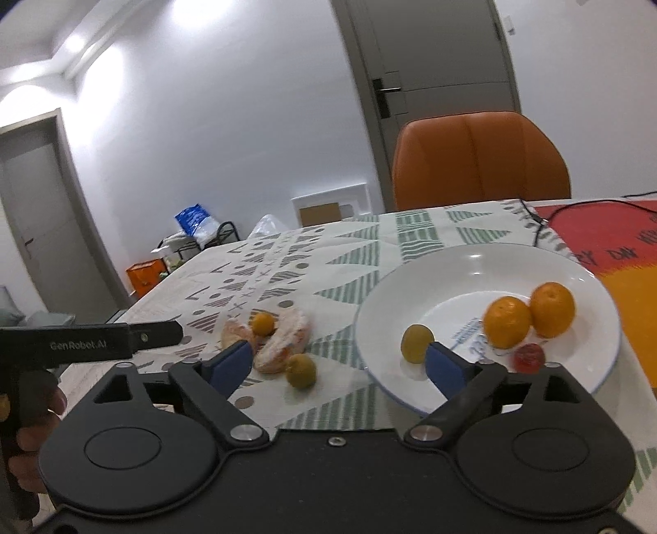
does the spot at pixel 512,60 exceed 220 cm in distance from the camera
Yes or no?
no
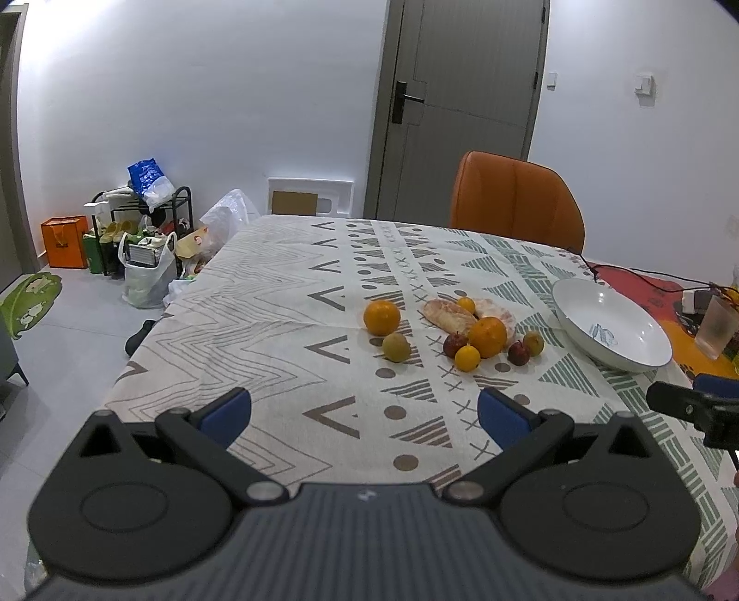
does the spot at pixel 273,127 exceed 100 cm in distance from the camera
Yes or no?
yes
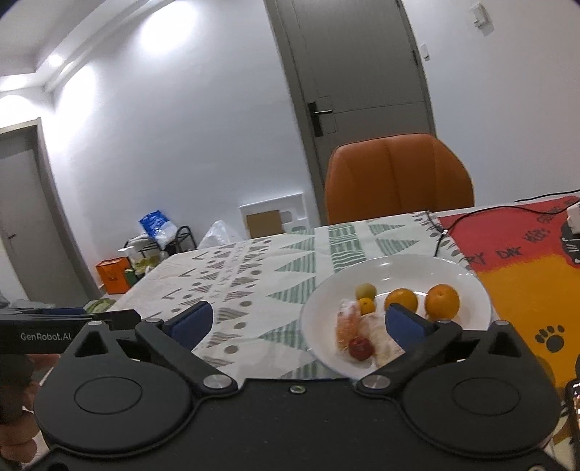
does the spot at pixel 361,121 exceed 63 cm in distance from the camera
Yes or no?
yes
